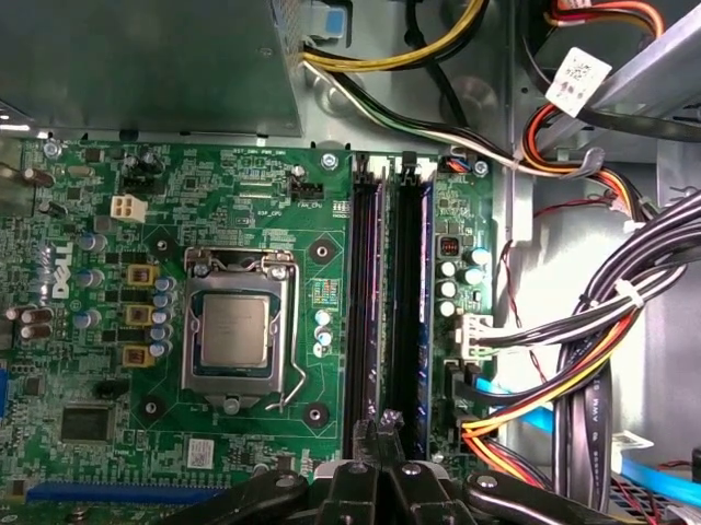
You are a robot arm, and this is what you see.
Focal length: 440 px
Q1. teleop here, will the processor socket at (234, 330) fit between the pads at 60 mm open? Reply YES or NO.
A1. YES

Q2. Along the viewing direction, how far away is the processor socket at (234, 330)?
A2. 19 cm

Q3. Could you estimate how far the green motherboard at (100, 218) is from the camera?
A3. 20 cm

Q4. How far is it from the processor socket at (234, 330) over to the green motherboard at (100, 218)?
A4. 8 cm

